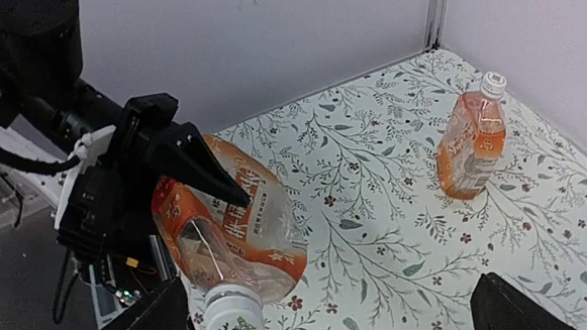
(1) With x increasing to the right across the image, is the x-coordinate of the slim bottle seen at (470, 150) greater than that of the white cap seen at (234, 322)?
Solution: Yes.
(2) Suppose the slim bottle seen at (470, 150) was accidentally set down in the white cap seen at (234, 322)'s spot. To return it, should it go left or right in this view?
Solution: Right.
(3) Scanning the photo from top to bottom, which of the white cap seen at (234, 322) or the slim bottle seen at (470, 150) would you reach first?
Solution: The slim bottle.
